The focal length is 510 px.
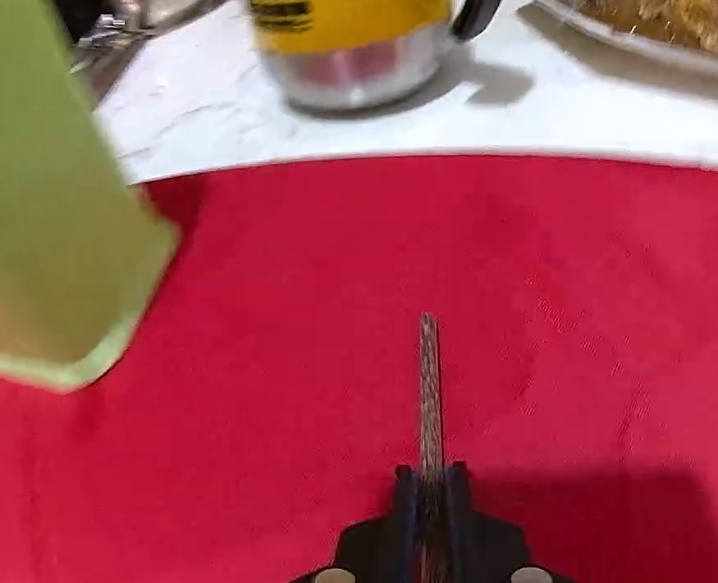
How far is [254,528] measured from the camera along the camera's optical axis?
4.93 inches

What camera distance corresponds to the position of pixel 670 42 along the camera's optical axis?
218mm

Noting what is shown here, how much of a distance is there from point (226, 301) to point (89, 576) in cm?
10.6

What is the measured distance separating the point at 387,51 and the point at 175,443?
182 mm

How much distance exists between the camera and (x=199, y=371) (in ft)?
0.530

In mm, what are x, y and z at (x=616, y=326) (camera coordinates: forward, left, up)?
(140, -78, -9)

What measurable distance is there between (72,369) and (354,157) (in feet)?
0.470

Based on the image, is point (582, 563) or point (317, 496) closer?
point (582, 563)

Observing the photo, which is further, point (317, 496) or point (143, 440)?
point (143, 440)

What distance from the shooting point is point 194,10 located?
0.447m

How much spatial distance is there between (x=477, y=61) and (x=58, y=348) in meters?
0.251

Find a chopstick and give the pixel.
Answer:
[429,381]

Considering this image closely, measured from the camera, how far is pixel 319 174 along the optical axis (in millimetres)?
213

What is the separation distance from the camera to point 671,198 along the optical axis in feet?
0.554

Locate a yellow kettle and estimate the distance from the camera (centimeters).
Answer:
[363, 4], 19.0 centimeters

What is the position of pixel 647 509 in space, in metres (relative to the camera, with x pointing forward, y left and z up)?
(0.105, -0.073, -0.055)

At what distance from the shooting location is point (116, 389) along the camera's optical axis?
0.165 meters

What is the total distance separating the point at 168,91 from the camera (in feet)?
1.077

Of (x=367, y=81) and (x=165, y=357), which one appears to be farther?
(x=367, y=81)
